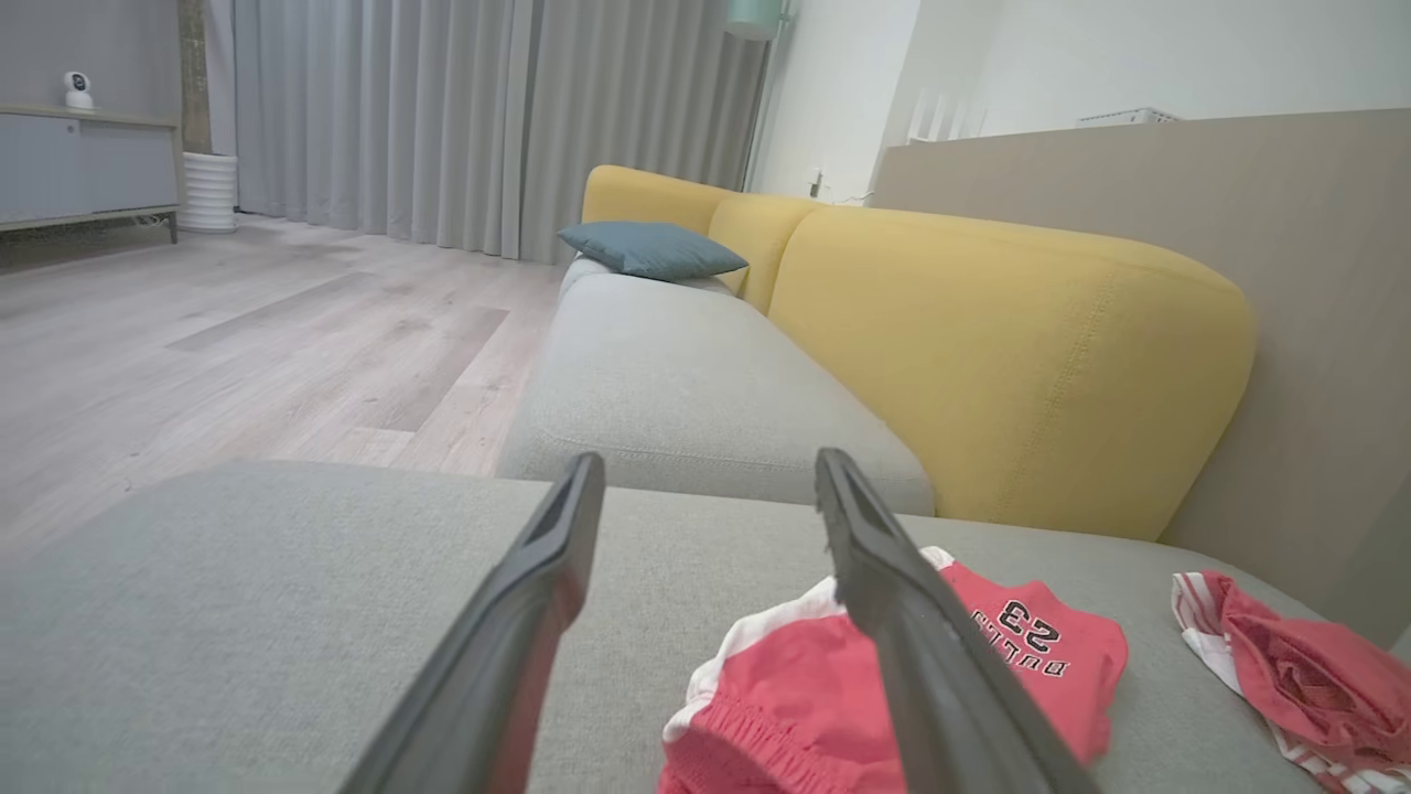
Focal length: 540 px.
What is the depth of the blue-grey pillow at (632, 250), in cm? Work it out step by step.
Real span ≈ 53.7 cm
Endpoints: (574, 248), (736, 254)
Span in pixels = √((736 - 574)² + (254 - 248)²) = 162 px
Depth = focal length × real span / span in pixels = 540 × 53.7 / 162 = 179.0 cm
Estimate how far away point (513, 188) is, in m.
3.37
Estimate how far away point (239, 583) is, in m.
0.28
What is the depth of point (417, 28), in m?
2.98
